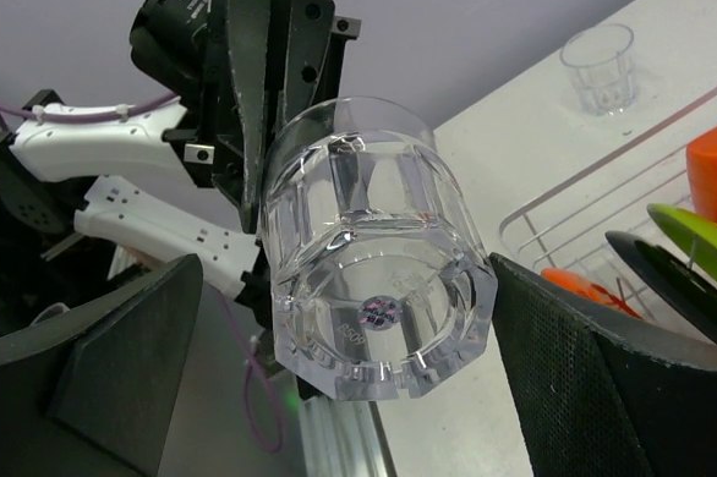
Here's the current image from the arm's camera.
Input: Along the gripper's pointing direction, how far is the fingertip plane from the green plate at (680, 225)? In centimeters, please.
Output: approximately 11.7 cm
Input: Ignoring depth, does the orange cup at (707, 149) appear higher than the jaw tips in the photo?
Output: yep
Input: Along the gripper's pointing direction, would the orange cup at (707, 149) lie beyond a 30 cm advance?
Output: nope
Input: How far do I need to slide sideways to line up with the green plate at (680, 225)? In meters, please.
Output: right 0.242 m
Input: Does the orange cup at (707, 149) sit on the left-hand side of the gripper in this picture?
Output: nope
